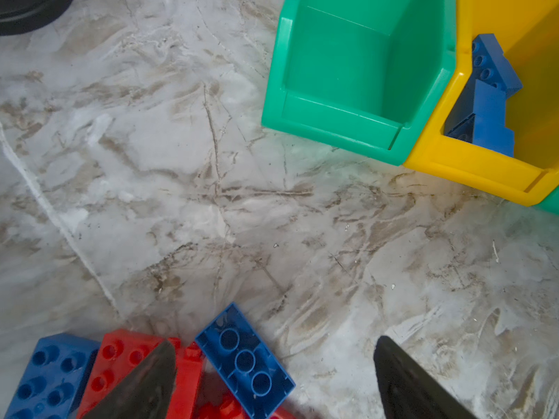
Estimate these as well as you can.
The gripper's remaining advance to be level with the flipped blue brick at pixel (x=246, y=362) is 3.4 cm.
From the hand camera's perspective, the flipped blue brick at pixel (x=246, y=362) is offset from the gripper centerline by 5.9 cm down.
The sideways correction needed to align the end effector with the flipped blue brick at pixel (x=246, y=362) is 1.8 cm left.
